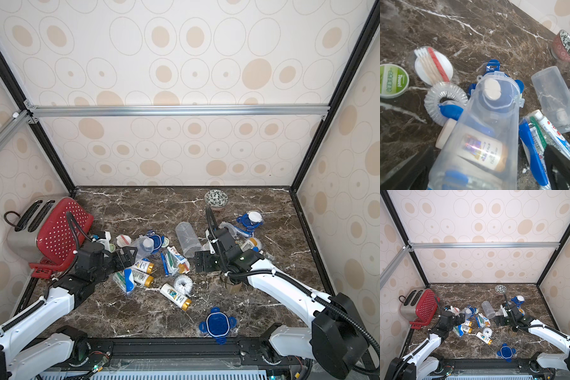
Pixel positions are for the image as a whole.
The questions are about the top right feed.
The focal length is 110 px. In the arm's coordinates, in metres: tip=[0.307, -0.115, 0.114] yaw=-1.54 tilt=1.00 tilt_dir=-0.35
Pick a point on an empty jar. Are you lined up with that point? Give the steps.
Empty jar: pixel (556, 99)
Going straight down, the gripper lands at: (454, 148)
Error right in the picture ≈ 0.222 m
Error up in the picture ≈ 0.098 m
Picture right, in the arm's axes = (cos(yaw), sin(yaw)) = (cos(-1.54), sin(-1.54)) = (0.031, -1.000)
Picture up, in the arm's axes = (-sin(yaw), cos(yaw)) = (1.000, 0.031)
Move = error right × picture right + error up × picture up = 0.222 × (0.031, -1.000) + 0.098 × (1.000, 0.031) = (0.105, -0.219) m
New position = tip + move = (0.307, -0.115) + (0.105, -0.219) = (0.412, -0.334) m
Length of the move = √(0.105² + (-0.219)²) = 0.243 m
Lined up (within 0.02 m)? 0.243 ≥ 0.02, so no
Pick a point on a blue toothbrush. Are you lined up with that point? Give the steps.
Blue toothbrush: pixel (531, 144)
Going straight down, the gripper lands at: (454, 148)
Error right in the picture ≈ 0.129 m
Error up in the picture ≈ 0.004 m
Picture right, in the arm's axes = (cos(yaw), sin(yaw)) = (cos(-1.54), sin(-1.54)) = (0.031, -1.000)
Picture up, in the arm's axes = (-sin(yaw), cos(yaw)) = (1.000, 0.031)
Move = error right × picture right + error up × picture up = 0.129 × (0.031, -1.000) + 0.004 × (1.000, 0.031) = (0.008, -0.129) m
New position = tip + move = (0.307, -0.115) + (0.008, -0.129) = (0.315, -0.244) m
Length of the move = √(0.008² + (-0.129)²) = 0.129 m
Lined up (within 0.02 m)? 0.129 ≥ 0.02, so no
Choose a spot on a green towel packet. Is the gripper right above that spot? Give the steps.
Green towel packet: pixel (387, 81)
Going straight down, the gripper lands at: (454, 148)
Error right in the picture ≈ -0.105 m
Error up in the picture ≈ 0.079 m
Picture right, in the arm's axes = (cos(yaw), sin(yaw)) = (cos(-1.54), sin(-1.54)) = (0.031, -1.000)
Picture up, in the arm's axes = (-sin(yaw), cos(yaw)) = (1.000, 0.031)
Move = error right × picture right + error up × picture up = -0.105 × (0.031, -1.000) + 0.079 × (1.000, 0.031) = (0.076, 0.107) m
New position = tip + move = (0.307, -0.115) + (0.076, 0.107) = (0.383, -0.008) m
Length of the move = √(0.076² + 0.107²) = 0.131 m
Lined up (within 0.02 m)? 0.131 ≥ 0.02, so no
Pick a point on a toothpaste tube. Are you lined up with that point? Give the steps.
Toothpaste tube: pixel (554, 135)
Going straight down, the gripper lands at: (454, 148)
Error right in the picture ≈ 0.173 m
Error up in the picture ≈ 0.019 m
Picture right, in the arm's axes = (cos(yaw), sin(yaw)) = (cos(-1.54), sin(-1.54)) = (0.031, -1.000)
Picture up, in the arm's axes = (-sin(yaw), cos(yaw)) = (1.000, 0.031)
Move = error right × picture right + error up × picture up = 0.173 × (0.031, -1.000) + 0.019 × (1.000, 0.031) = (0.024, -0.172) m
New position = tip + move = (0.307, -0.115) + (0.024, -0.172) = (0.331, -0.287) m
Length of the move = √(0.024² + (-0.172)²) = 0.174 m
Lined up (within 0.02 m)? 0.174 ≥ 0.02, so no
